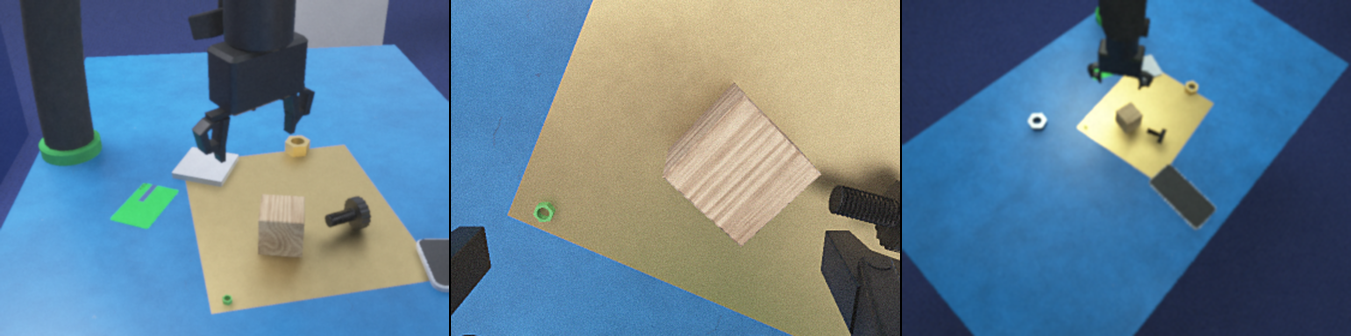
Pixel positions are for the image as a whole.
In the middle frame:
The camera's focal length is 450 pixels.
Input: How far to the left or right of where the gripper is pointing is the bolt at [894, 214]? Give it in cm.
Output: right by 11 centimeters
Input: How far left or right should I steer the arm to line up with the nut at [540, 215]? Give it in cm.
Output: left by 8 centimeters
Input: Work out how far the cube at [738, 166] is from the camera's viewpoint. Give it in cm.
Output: approximately 19 centimeters
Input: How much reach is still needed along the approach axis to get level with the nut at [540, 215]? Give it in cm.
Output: approximately 13 centimeters
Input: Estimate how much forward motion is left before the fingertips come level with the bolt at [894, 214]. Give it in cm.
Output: approximately 11 centimeters
